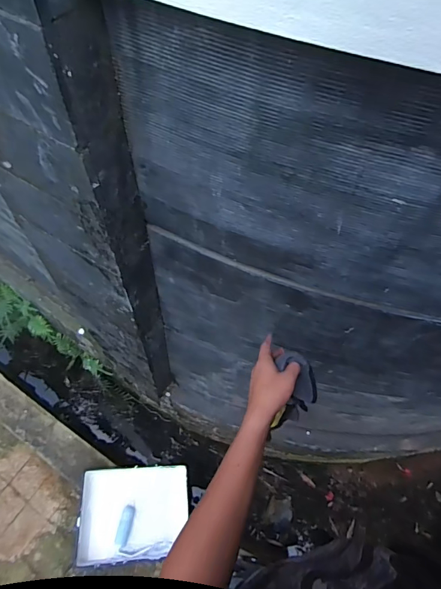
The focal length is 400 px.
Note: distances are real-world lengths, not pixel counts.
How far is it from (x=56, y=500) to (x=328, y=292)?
1.37m

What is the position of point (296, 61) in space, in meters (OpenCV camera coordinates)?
(0.075, -0.231, 0.393)

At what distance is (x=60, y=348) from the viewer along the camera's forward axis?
186.3 cm

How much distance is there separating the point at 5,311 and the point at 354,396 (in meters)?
1.54

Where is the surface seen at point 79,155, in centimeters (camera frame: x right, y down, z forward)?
(-18.6, -18.4, 52.6)

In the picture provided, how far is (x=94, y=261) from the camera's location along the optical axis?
79.6 centimetres

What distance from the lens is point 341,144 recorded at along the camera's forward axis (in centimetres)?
44.4

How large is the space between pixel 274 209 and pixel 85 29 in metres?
0.31

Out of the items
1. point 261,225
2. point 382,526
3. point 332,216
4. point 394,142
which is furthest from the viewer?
point 382,526

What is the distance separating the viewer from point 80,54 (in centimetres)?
44.4

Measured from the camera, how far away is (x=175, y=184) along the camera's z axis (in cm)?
61.8

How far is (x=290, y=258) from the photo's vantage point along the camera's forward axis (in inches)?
25.46

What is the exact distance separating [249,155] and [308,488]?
174.0 cm

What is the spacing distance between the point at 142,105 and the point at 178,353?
0.87 m

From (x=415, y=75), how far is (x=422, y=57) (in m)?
0.05

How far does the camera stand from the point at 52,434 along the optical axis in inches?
56.67

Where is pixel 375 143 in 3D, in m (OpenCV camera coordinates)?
(0.168, -0.164, 0.430)

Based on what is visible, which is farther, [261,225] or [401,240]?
[261,225]

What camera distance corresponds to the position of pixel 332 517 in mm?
1769

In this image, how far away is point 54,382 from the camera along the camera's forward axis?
2110 millimetres

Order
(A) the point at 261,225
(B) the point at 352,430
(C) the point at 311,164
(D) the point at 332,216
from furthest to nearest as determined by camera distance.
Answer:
(B) the point at 352,430 → (A) the point at 261,225 → (D) the point at 332,216 → (C) the point at 311,164

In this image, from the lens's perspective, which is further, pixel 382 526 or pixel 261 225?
pixel 382 526

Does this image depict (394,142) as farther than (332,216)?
No
